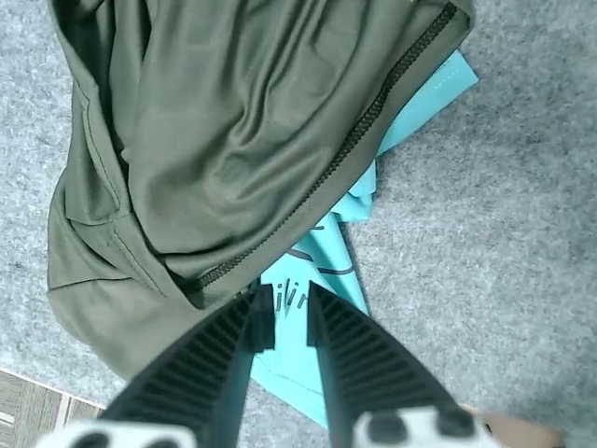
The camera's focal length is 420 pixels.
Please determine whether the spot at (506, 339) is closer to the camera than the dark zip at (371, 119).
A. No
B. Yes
A

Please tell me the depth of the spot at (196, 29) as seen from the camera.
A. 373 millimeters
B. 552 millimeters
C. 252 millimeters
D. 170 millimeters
D

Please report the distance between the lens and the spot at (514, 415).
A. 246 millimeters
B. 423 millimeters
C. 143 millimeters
A

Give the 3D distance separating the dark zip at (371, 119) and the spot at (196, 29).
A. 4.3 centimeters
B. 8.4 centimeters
B

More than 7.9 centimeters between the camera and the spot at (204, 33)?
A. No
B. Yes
B

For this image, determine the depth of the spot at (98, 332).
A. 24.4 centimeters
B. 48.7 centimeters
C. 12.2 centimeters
A

